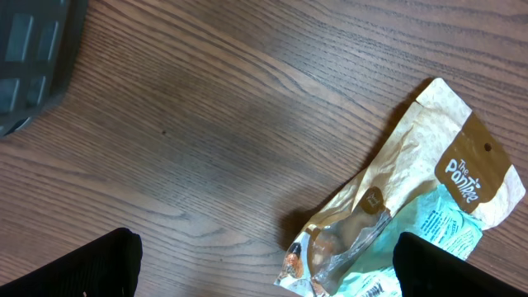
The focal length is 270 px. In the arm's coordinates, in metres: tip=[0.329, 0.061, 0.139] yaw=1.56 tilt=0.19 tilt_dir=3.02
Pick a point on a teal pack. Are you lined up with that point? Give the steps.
Teal pack: at (431, 218)
Where the gripper would land: (260, 144)
Offset right in the picture ~ 0.128 m
Offset up in the picture ~ -0.044 m
Picture right, in the arm's axes = (cos(yaw), sin(yaw)) = (cos(1.56), sin(1.56)) = (0.011, 1.000)
Picture up, in the arm's axes = (-sin(yaw), cos(yaw)) = (-1.000, 0.011)
Move = offset right * picture right + offset up * picture up = 0.128 * (0.011, 1.000) + (-0.044) * (-1.000, 0.011) = (0.045, 0.128) m
Goal = tip + move = (0.329, 0.061) + (0.045, 0.128) = (0.374, 0.189) m
Distance to move = sqrt(0.045**2 + 0.128**2) = 0.136 m
Lined up (within 0.02 m)? 0.136 >= 0.02, so no
